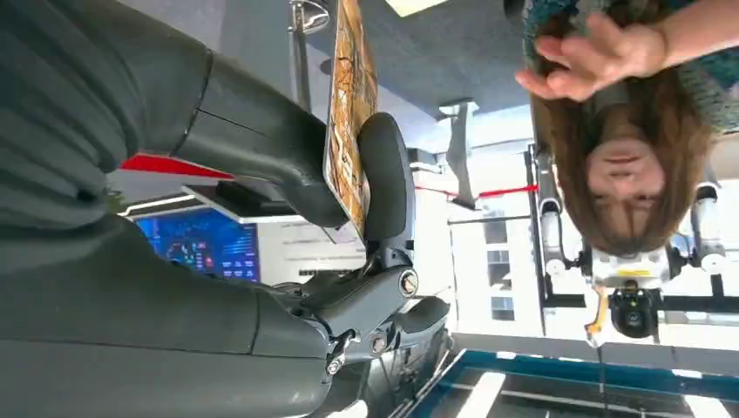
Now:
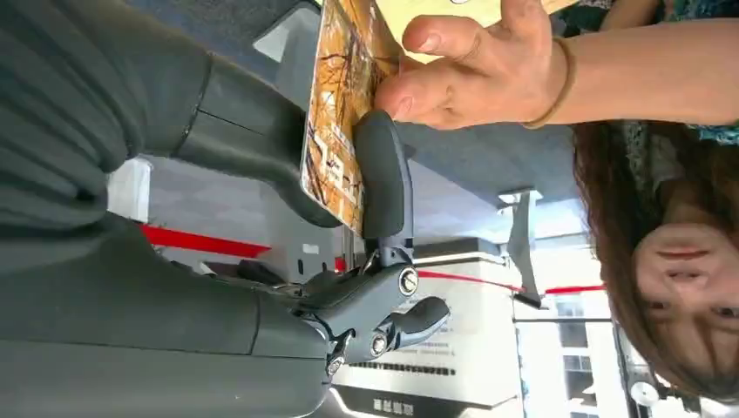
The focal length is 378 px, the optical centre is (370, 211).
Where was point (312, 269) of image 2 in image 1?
hidden
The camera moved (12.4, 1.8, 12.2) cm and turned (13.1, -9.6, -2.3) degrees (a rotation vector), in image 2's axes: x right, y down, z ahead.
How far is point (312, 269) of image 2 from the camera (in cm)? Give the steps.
In image 1: hidden, so can't triangulate
Estimated depth: about 122.7 cm
